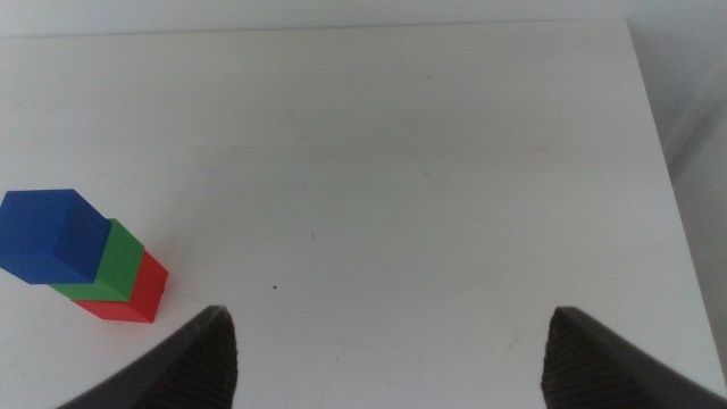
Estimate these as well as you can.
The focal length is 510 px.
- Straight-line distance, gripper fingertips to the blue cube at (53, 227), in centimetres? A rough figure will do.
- 32 centimetres
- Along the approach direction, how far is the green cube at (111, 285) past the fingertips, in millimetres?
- 252 millimetres
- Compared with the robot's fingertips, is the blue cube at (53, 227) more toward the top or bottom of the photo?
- Top
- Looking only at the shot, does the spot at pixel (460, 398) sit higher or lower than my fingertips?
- Lower
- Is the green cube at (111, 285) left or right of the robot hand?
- Left
